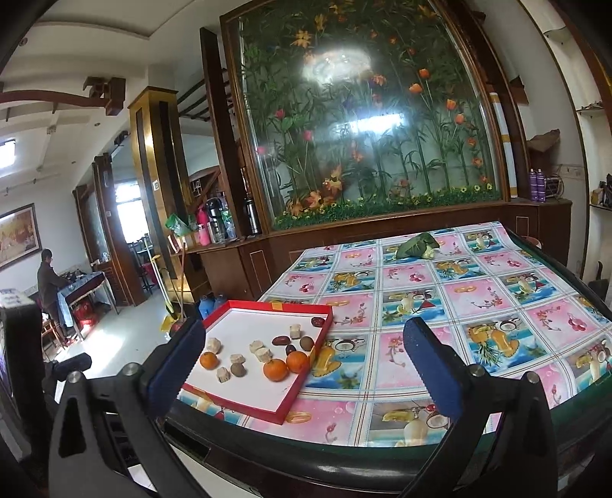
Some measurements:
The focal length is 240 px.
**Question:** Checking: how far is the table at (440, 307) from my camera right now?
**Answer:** Roughly 38.7cm from the viewpoint.

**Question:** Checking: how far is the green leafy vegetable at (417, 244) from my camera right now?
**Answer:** Roughly 62.5cm from the viewpoint.

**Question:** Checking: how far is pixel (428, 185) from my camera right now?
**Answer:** Roughly 137.0cm from the viewpoint.

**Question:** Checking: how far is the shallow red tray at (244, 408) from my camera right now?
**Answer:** Roughly 24.0cm from the viewpoint.

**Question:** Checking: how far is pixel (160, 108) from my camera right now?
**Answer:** Roughly 179.5cm from the viewpoint.

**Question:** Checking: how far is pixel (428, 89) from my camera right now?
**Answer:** Roughly 112.4cm from the viewpoint.

